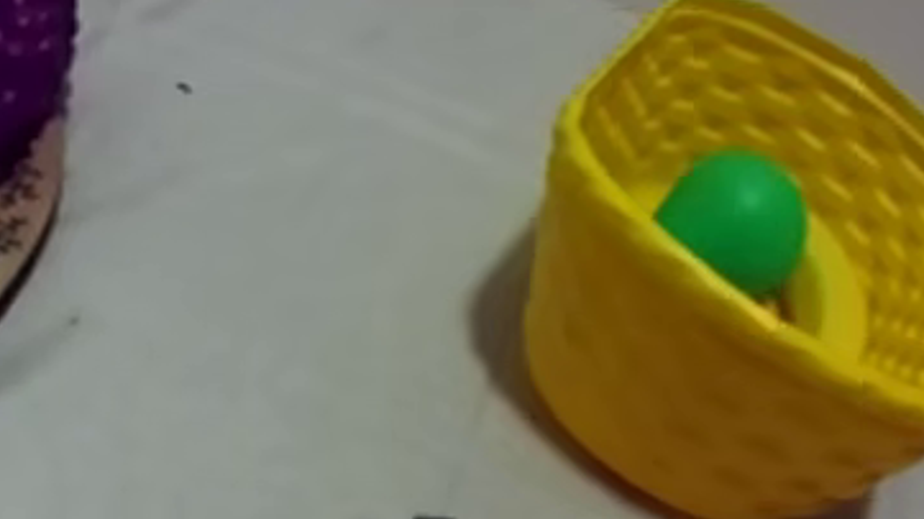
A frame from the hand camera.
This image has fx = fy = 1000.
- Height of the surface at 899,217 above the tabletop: 5.6 cm
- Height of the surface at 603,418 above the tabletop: 2.6 cm
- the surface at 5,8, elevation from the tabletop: 5.6 cm
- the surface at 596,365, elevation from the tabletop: 4.5 cm
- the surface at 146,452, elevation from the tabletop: 0.0 cm
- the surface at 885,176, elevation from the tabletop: 6.6 cm
